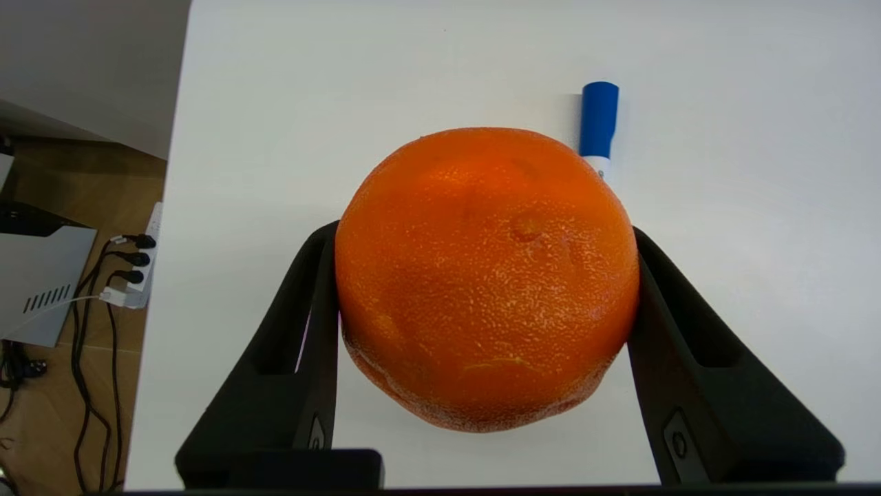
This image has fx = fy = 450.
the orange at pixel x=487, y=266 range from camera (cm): 8.2
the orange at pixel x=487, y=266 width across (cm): 6.4
